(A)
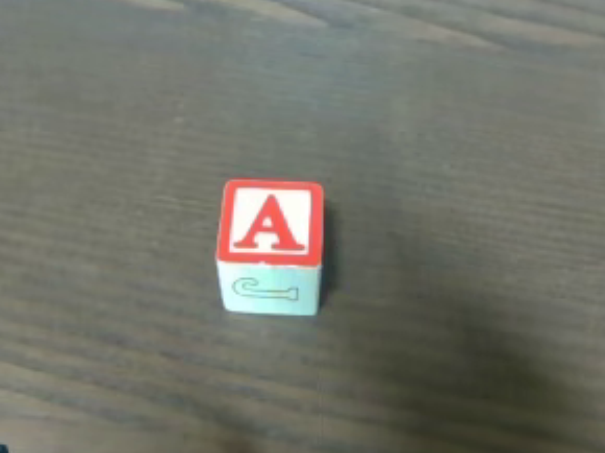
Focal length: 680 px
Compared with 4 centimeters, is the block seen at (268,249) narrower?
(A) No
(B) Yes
(B) Yes
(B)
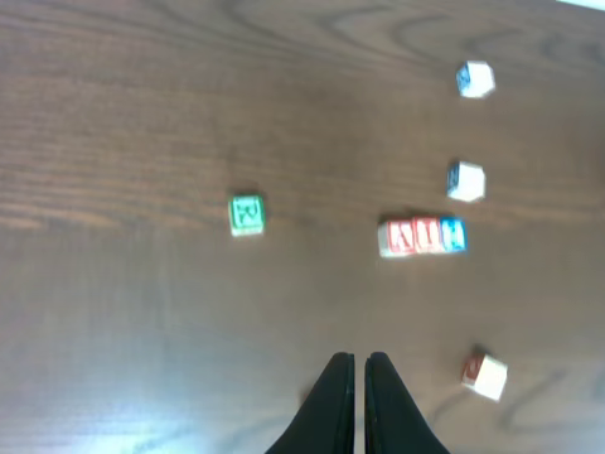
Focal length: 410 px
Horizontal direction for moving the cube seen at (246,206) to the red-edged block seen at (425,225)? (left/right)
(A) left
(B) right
(B) right
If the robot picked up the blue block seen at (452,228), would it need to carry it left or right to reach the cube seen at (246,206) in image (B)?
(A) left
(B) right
(A) left
